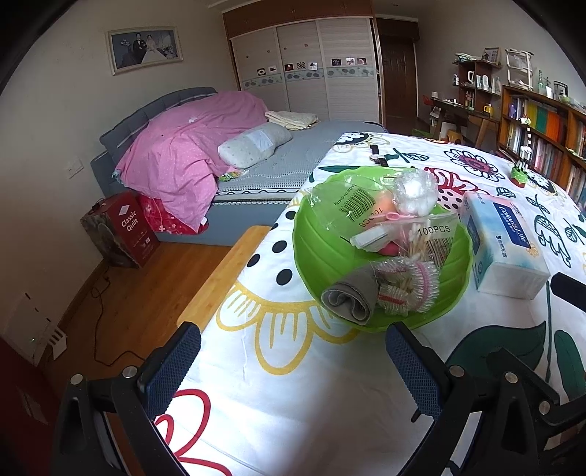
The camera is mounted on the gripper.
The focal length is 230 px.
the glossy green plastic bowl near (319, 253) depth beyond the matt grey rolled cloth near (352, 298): 7 centimeters
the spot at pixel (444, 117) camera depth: 190 centimeters
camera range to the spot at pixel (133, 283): 130 centimeters
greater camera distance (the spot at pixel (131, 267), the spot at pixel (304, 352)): the spot at pixel (131, 267)
